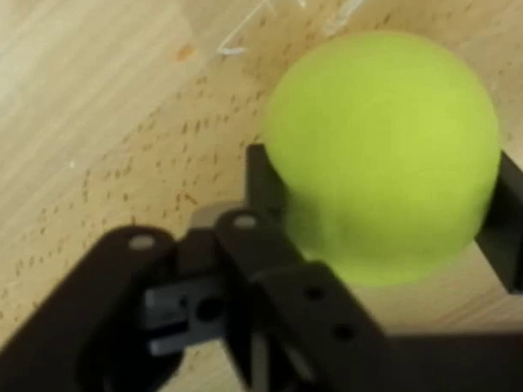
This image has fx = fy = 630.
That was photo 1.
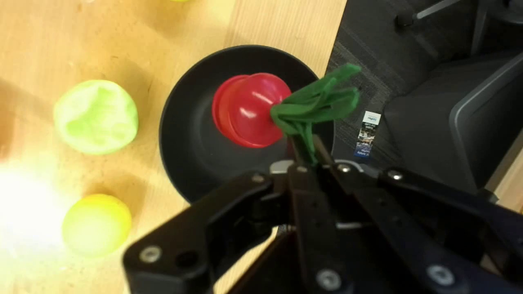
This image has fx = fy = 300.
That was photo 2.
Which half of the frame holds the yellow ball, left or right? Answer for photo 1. right
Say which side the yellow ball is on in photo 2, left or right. left
